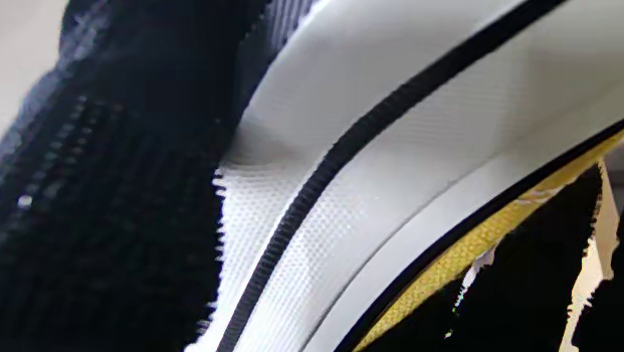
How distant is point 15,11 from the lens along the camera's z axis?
0.65 metres

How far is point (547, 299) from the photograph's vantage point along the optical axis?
114 millimetres

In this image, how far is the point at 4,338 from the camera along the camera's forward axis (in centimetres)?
5.7

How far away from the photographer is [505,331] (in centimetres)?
11.2
